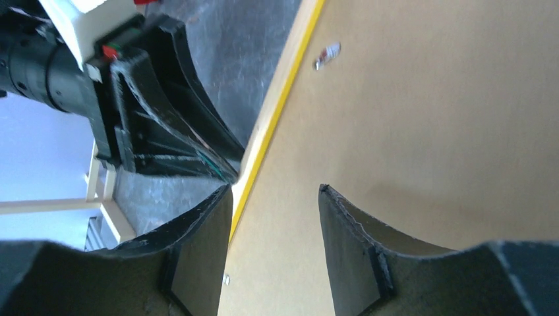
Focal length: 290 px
Prompt: So how far away from us is the spot at (249,184) in this picture, in cm? Roughly is fine.
Response: 24 centimeters

Prompt: So how far away from us is the spot at (423,89) in this picture, in cm? Roughly is fine.
Response: 15 centimeters

Prompt: So how far away from us is the spot at (383,143) in this picture, in cm? Roughly is fine.
Response: 17 centimeters

Prompt: So how far away from us is the spot at (530,233) in this picture, in cm? Roughly is fine.
Response: 12 centimeters

